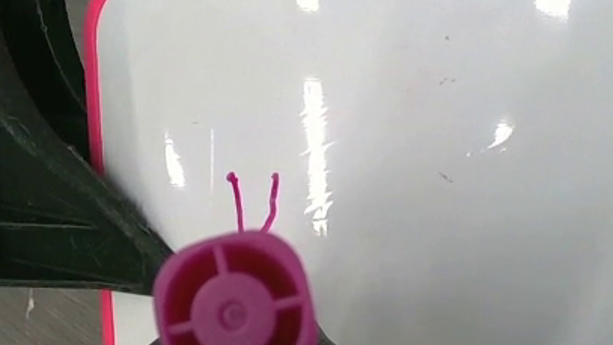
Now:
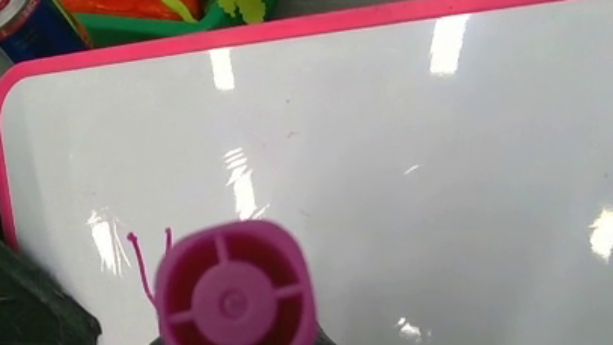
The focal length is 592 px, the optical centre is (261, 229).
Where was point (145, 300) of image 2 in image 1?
hidden
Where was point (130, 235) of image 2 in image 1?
[230, 175]
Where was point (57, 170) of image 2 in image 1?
[161, 91]
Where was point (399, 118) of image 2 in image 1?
[600, 75]
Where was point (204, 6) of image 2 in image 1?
out of view
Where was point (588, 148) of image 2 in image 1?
out of view
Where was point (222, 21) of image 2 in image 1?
out of view
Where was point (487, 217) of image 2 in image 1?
out of view
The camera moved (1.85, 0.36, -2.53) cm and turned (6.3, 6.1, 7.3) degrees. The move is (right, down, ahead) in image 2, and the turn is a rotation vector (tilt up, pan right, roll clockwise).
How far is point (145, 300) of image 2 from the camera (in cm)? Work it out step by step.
In image 1: hidden, so can't triangulate
Estimated depth ≈ 22.2 cm
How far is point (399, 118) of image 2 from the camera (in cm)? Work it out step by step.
In image 1: (600, 75)
Lens distortion: small
Without the rotation = (600, 75) rotated by (-6.3, -6.1, -7.3) degrees = (498, 114)
Parallax in x = 498 - 399 = 99 px
Pixels from centre = 498 - 261 = 237 px
Depth = (focal length × move right - pixels from centre × move ahead) / parallax = (592 × 1.85 - 237 × (-2.53)) / 99 = (1095.2 - (-599.61)) / 99 = 1694.81 / 99 = 17.1 cm
